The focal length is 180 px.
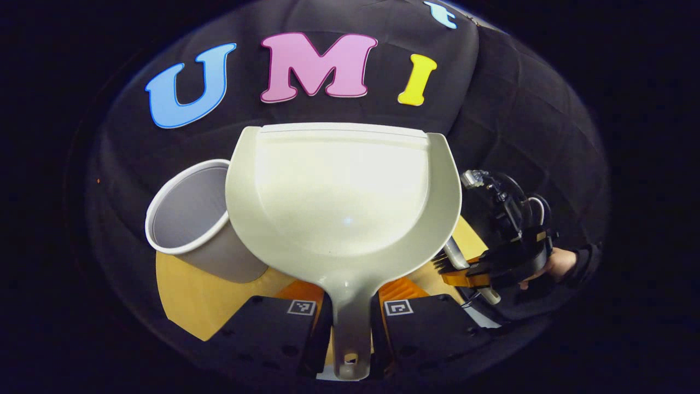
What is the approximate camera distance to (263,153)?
0.455 feet

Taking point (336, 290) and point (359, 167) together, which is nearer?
point (336, 290)

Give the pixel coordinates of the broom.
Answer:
(454, 254)

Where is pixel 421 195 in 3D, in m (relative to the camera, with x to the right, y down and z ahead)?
(0.064, -0.005, 0.147)

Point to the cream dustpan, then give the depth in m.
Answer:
(341, 191), 0.145 m

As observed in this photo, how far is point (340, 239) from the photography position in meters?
0.140

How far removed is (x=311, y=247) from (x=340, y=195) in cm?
5.5

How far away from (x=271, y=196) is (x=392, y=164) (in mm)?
110

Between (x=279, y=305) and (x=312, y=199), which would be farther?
(x=312, y=199)

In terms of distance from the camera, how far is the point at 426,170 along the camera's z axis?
148 mm

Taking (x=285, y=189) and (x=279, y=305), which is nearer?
(x=279, y=305)

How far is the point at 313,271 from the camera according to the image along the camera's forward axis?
0.361ft

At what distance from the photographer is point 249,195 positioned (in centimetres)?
12.9

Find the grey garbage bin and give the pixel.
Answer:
[191, 224]

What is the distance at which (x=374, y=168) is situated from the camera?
0.146 m

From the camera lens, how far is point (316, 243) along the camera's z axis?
0.139m

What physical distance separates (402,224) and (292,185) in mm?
101

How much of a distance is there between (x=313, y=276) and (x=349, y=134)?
4.99 inches

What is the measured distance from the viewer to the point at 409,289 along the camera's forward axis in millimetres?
92

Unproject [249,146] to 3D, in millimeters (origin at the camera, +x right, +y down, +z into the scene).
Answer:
(-86, -53, 128)
